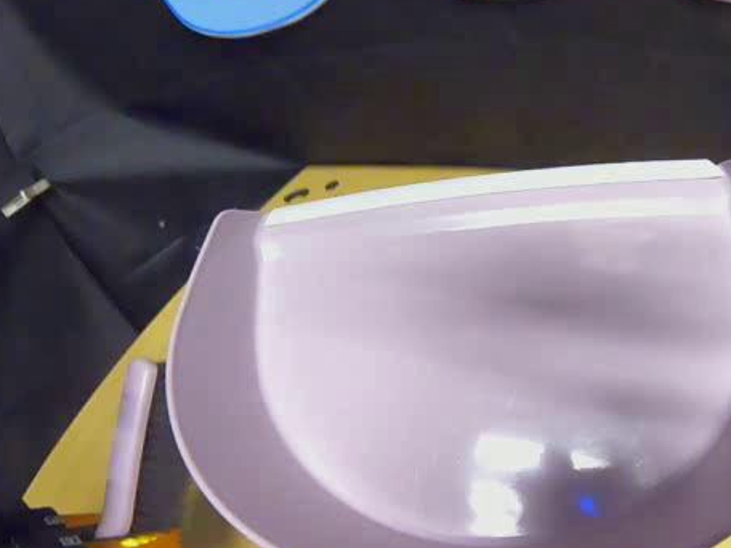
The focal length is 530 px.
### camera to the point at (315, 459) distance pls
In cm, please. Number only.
16.3

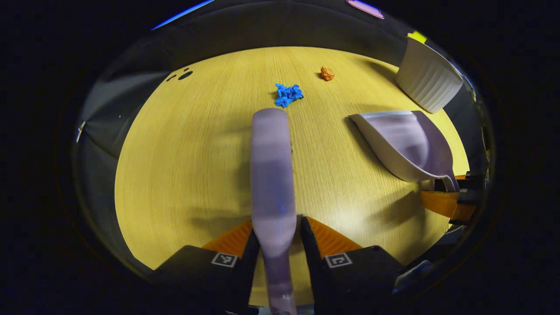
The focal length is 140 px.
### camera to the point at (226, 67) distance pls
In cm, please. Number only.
26.8

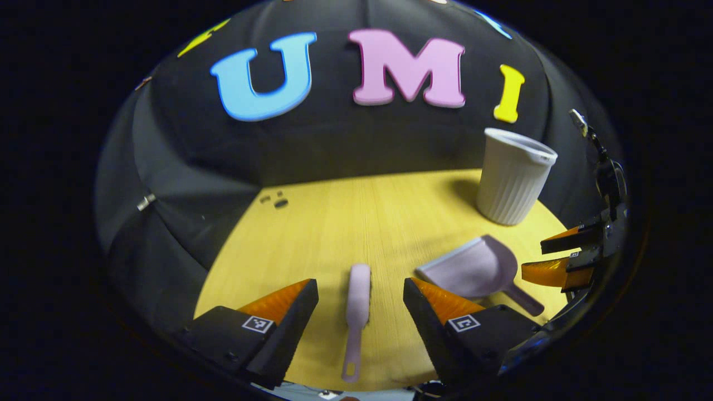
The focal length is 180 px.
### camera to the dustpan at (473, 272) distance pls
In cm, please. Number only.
28.8

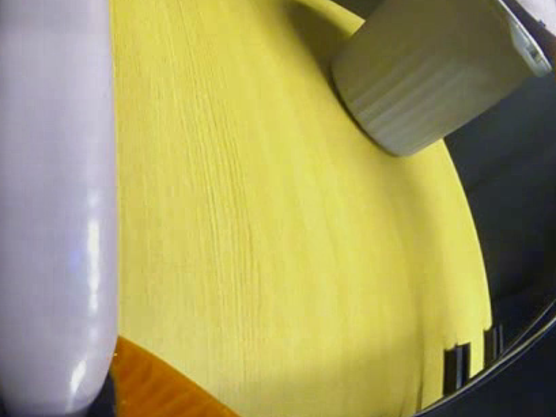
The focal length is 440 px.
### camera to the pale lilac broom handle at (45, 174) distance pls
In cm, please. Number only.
9.8

